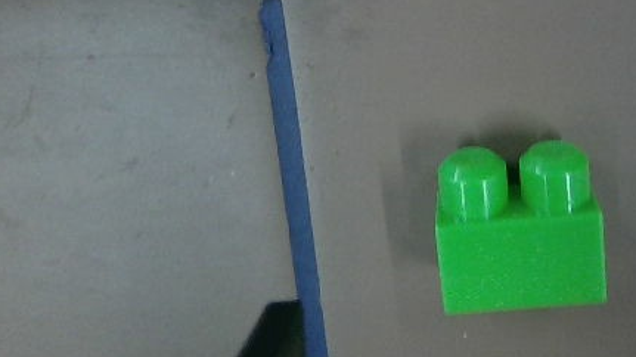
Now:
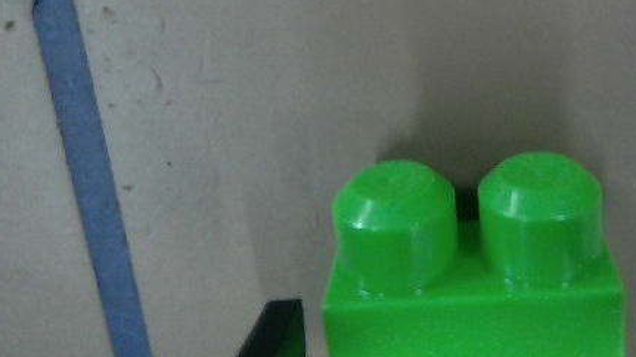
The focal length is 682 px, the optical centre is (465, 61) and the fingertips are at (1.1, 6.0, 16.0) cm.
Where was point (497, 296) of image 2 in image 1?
[531, 220]
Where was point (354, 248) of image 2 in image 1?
[450, 196]
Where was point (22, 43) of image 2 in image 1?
[259, 85]
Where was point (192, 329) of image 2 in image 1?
[343, 255]
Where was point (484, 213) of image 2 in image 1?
[523, 175]
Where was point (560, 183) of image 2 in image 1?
[565, 157]
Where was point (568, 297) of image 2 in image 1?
[572, 220]
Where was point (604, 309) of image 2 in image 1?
[593, 226]
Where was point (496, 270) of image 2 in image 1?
[530, 206]
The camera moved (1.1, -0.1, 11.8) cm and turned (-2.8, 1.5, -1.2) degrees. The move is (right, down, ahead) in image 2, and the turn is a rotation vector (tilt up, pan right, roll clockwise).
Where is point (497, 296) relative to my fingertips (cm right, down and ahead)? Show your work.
Match in image 1: (531, 220)
Lens distortion: small
Corrected for the turn = (531, 220) rotated by (2.8, -1.5, 1.2) degrees = (509, 186)
Disparity in y = 186 - 296 = -110 px
Pixels from centre = 186 - 61 = 125 px
Depth = (focal length × move down - pixels from centre × move ahead) / disparity = (682 × (-0.1) - 125 × 11.8) / (-110) = (-68.2 - 1475) / (-110) = -1543.2 / (-110) = 14.0 cm
Right of the camera = (x - centre x) × depth / focal length = (497 - 465) × 14.0 / 682 = 0.7 cm
Down from the camera = (y - centre y) × depth / focal length = (296 - 61) × 14.0 / 682 = 4.8 cm
From the fingertips = (right, down, depth) - fingertips = (0.7, 4.8, 14.0) - (1.1, 6.0, 16.0) = (-0.4, -1.2, -2.0) cm
Would the fingertips close on that exact spot? maybe
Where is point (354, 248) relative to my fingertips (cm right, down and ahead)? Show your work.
Match in image 1: (450, 196)
Lens distortion: small
Corrected for the turn = (450, 196) rotated by (2.8, -1.5, 1.2) degrees = (430, 161)
Disparity in y = 161 - 248 = -87 px
Pixels from centre = 161 - 61 = 100 px
Depth = (focal length × move down - pixels from centre × move ahead) / disparity = (682 × (-0.1) - 100 × 11.8) / (-87) = (-68.2 - 1180) / (-87) = -1248.2 / (-87) = 14.3 cm
Right of the camera = (x - centre x) × depth / focal length = (354 - 465) × 14.3 / 682 = -2.3 cm
Down from the camera = (y - centre y) × depth / focal length = (248 - 61) × 14.3 / 682 = 3.9 cm
From the fingertips = (right, down, depth) - fingertips = (-2.3, 3.9, 14.3) - (1.1, 6.0, 16.0) = (-3.4, -2.1, -1.7) cm
Would the fingertips close on that exact spot? no
